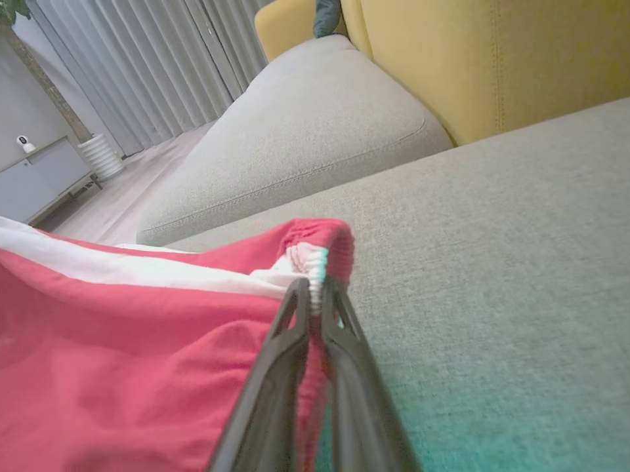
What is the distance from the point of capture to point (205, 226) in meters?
0.521

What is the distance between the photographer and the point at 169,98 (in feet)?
11.585

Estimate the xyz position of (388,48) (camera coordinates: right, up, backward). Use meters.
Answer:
(0.197, 0.506, -0.911)

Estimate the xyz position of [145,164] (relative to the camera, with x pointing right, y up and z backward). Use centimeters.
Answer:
(-156.9, 66.2, -302.6)

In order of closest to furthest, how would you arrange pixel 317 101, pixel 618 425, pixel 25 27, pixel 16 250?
1. pixel 618 425
2. pixel 16 250
3. pixel 317 101
4. pixel 25 27

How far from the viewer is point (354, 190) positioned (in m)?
0.293

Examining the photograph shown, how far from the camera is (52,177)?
8.085ft

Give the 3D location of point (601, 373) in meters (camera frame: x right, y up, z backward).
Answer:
(0.097, -0.046, -0.103)

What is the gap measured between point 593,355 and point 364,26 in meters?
1.493

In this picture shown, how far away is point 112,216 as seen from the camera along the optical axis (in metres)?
2.012

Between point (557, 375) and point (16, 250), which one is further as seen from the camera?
point (16, 250)

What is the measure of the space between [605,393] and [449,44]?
456mm

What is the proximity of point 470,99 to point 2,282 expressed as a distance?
50.9cm

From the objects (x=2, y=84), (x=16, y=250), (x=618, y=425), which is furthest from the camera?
(x=2, y=84)

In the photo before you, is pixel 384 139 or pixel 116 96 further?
pixel 116 96

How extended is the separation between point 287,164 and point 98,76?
3.948 metres

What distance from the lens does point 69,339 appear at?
6.67 inches

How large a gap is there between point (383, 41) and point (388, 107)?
540mm

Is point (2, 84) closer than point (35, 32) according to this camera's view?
Yes

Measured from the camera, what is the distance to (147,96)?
3510 mm

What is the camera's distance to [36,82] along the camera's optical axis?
2.851 metres

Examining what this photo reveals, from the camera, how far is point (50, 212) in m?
2.371

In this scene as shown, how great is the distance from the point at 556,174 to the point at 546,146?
0.049 metres
